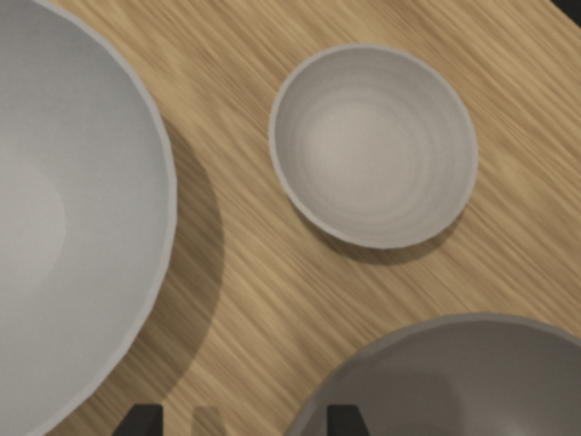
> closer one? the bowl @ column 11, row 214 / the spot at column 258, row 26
The bowl @ column 11, row 214
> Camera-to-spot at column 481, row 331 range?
0.17 metres
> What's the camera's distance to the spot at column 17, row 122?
0.19 metres
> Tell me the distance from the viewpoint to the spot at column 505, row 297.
0.23 metres
